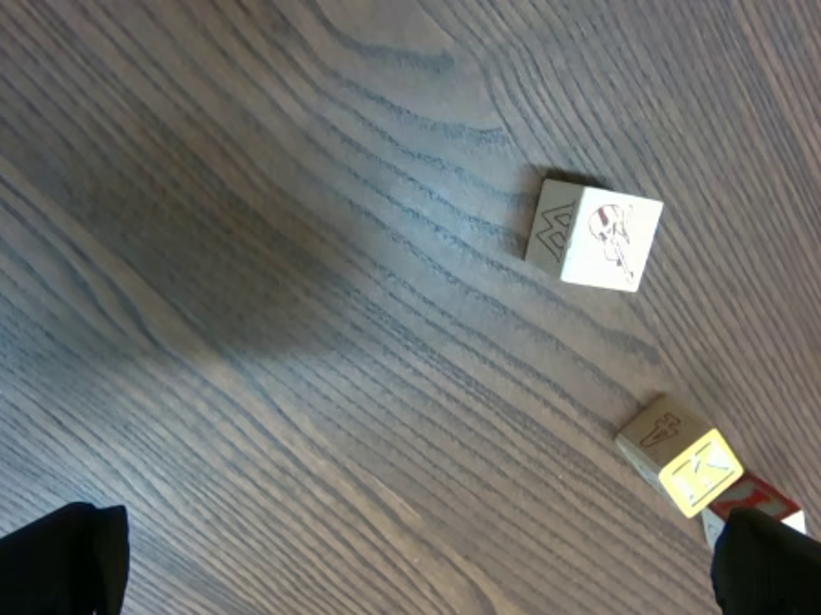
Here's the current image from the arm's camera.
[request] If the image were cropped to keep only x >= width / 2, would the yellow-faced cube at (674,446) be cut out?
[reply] no
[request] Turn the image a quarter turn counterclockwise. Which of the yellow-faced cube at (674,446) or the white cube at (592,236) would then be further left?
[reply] the white cube
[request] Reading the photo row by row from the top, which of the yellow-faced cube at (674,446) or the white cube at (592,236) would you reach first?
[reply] the white cube
